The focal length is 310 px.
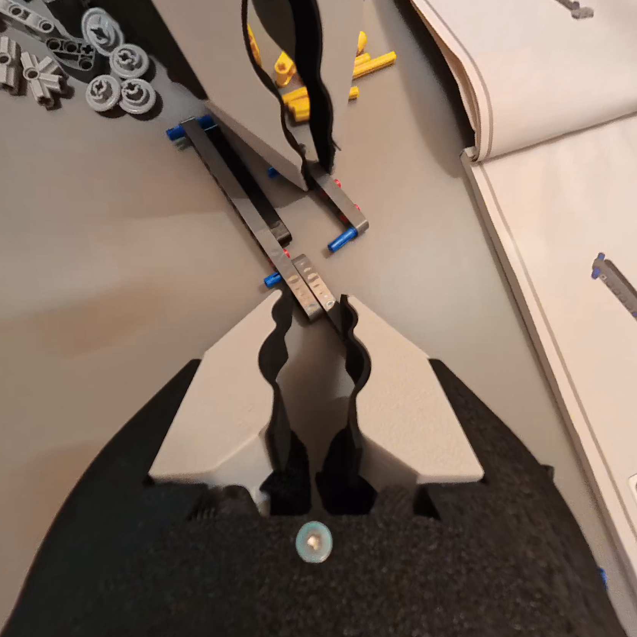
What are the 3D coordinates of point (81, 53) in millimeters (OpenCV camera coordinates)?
(-117, -130, 157)

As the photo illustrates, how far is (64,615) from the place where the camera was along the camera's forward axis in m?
0.041

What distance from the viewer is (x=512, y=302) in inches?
6.52

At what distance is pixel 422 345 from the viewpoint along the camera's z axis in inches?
6.22

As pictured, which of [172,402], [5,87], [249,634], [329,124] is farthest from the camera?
[5,87]

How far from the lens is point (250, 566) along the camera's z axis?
45 mm

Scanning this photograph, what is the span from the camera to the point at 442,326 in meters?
0.160

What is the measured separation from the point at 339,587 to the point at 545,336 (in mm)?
167

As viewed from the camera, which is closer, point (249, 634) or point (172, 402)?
point (249, 634)

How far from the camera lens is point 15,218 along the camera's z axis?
0.151 metres

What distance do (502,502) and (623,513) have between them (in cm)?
16.3

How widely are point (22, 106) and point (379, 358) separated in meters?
0.214

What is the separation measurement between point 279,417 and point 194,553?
0.109 ft

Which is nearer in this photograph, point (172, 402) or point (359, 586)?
point (359, 586)

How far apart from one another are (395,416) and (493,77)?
0.176 m

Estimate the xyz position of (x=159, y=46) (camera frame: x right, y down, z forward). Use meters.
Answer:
(-0.046, -0.079, 0.093)

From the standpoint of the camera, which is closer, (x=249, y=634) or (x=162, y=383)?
(x=249, y=634)

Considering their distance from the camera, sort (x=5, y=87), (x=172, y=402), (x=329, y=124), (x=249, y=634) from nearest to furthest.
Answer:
(x=249, y=634) → (x=172, y=402) → (x=329, y=124) → (x=5, y=87)

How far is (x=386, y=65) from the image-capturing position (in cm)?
17.8

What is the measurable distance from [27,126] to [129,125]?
48mm

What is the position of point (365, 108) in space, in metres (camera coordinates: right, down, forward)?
(0.026, -0.116, 0.175)

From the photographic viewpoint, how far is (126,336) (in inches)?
5.80

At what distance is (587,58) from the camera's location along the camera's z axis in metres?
0.172
